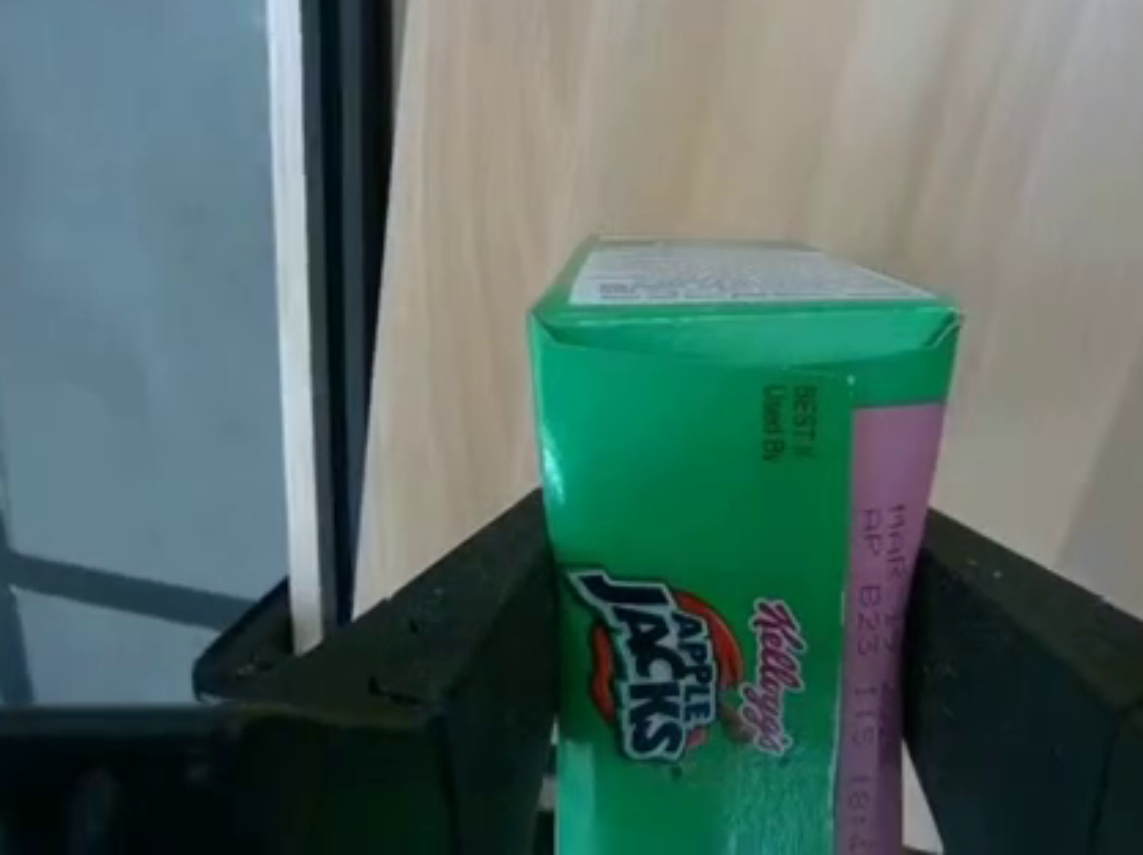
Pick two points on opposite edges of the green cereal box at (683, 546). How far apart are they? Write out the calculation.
Physical size ≈ 3.5 cm
Endpoints: (552, 546), (919, 546)
Size in the image = 919 - 552 = 367 px
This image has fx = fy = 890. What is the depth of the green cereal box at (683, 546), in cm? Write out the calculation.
Distance = focal length * physical size / size in the image = 890 * 3.5 / 367 = 8.5 cm
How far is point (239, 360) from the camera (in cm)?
122.5
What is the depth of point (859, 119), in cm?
21.0
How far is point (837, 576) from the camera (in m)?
0.08
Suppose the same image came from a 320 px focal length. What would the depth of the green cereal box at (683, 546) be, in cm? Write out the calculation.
Distance = focal length * physical size / size in the image = 320 * 3.5 / 367 = 3.1 cm
